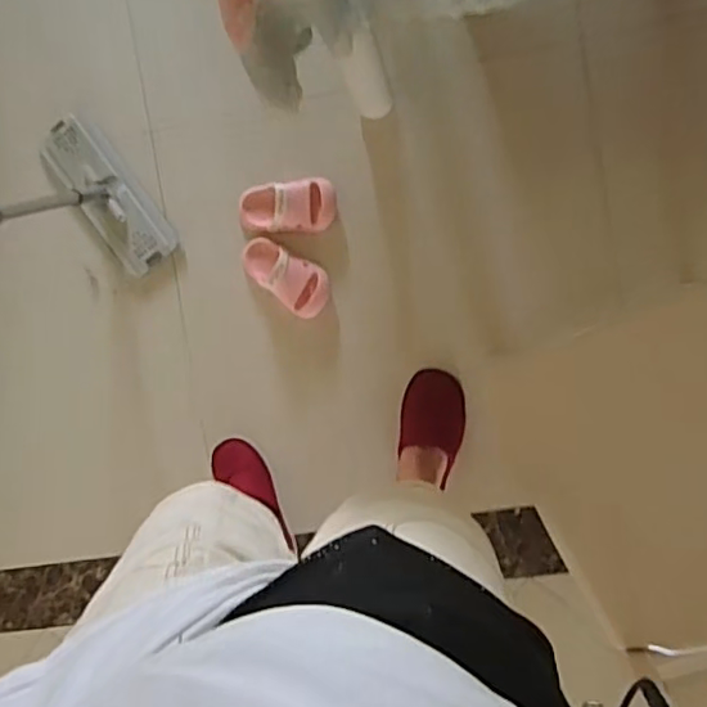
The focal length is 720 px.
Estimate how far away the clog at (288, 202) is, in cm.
129.7
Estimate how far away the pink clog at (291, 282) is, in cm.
130.8
